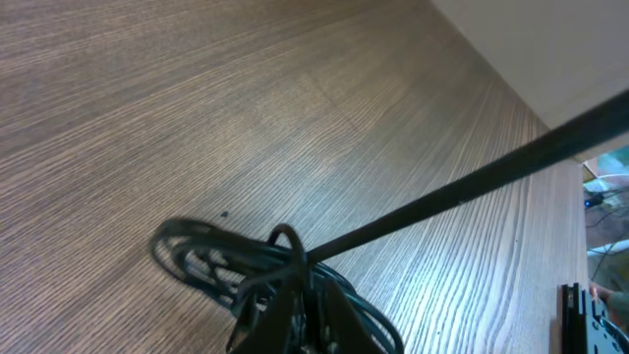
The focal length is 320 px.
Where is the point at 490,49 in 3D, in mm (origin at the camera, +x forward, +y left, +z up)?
(672, -375, 273)

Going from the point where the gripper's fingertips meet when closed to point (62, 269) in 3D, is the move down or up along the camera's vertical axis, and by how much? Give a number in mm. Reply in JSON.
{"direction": "down", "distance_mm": 20}

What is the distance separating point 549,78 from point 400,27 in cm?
35.1

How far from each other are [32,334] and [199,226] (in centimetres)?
10.3

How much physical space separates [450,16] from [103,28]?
2.172ft

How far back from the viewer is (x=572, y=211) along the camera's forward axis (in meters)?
0.561

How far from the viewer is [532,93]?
0.674 m

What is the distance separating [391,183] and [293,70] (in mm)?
168

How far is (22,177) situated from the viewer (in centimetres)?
19.3

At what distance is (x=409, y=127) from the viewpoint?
0.423 m

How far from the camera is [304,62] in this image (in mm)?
374

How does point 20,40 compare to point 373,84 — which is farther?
point 373,84

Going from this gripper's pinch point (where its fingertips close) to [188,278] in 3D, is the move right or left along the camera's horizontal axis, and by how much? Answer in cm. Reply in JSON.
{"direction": "left", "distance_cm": 8.4}

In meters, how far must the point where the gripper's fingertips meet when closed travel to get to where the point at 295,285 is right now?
0.012

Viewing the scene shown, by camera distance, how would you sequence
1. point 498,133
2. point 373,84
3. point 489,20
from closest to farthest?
1. point 373,84
2. point 498,133
3. point 489,20

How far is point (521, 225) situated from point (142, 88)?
1.638 ft

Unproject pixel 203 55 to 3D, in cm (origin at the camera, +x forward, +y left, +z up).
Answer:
(30.5, 10.7, 11.7)

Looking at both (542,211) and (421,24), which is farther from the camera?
(421,24)

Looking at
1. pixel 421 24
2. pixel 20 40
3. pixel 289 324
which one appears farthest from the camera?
pixel 421 24

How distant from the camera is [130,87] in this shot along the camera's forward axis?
0.253 meters

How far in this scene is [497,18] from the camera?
63.7cm

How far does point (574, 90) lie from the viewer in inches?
24.92

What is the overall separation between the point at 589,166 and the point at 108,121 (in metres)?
0.894

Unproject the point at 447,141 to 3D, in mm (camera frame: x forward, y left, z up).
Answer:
(456, -190, 53)

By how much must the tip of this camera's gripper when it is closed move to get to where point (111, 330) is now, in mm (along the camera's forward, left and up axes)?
(86, 116, -54)

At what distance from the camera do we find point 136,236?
0.209 meters

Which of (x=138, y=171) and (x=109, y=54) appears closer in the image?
(x=138, y=171)
